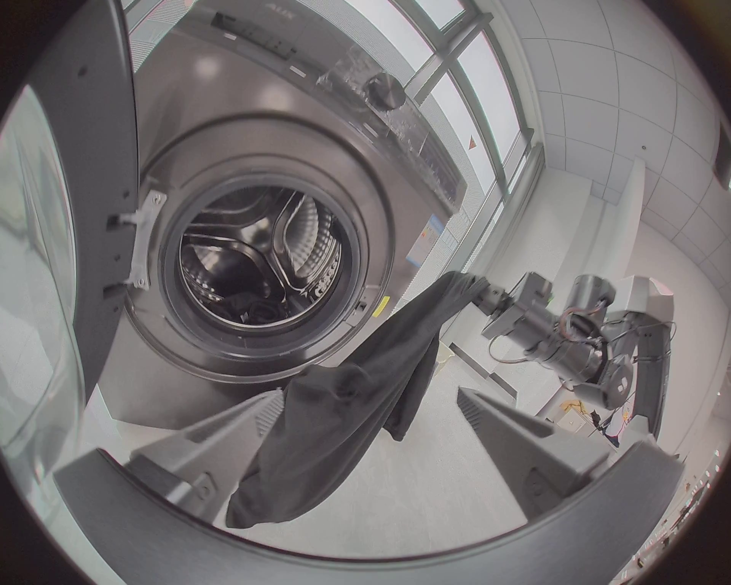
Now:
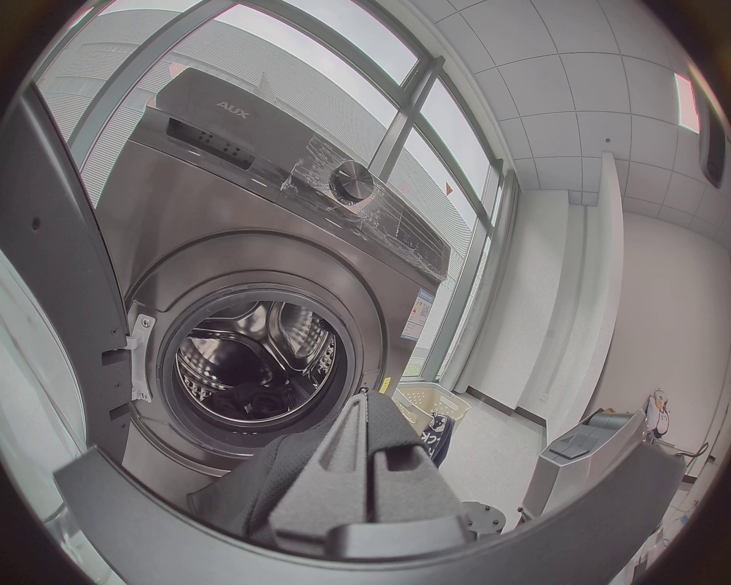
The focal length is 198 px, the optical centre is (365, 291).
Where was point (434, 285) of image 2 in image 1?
[446, 214]
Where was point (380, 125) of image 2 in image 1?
[409, 67]
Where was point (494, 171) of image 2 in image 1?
[523, 139]
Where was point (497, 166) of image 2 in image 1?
[526, 135]
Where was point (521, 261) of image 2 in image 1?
[529, 234]
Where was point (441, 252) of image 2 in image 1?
[458, 185]
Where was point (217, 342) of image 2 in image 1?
[219, 253]
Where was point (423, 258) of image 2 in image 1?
[440, 183]
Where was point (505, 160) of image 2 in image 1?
[536, 131]
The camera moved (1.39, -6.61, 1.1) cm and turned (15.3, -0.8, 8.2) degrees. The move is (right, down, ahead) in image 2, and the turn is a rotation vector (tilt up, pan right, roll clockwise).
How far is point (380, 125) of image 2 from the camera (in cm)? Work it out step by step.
In image 1: (409, 67)
Lens distortion: too large to triangulate
Estimated depth: about 109.2 cm
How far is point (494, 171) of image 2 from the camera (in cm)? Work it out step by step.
In image 1: (523, 139)
Lens distortion: too large to triangulate
Estimated depth: about 202.0 cm
